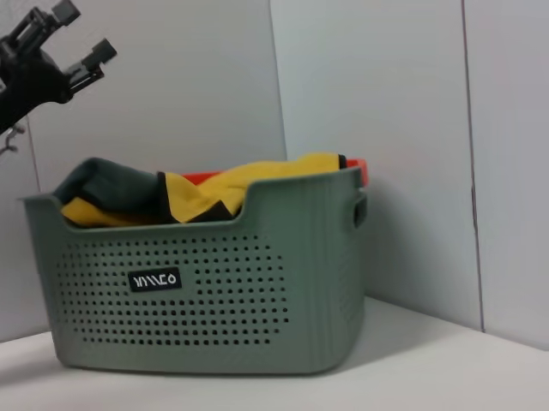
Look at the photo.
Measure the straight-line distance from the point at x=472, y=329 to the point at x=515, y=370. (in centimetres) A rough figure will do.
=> 11 cm
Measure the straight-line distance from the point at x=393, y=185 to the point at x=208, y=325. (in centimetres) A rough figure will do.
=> 31 cm
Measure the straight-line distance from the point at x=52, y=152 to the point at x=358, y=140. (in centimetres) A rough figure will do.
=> 41 cm
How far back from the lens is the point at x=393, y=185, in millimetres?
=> 670 mm
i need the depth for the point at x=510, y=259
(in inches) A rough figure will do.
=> 21 in
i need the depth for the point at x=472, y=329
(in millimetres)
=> 596 mm
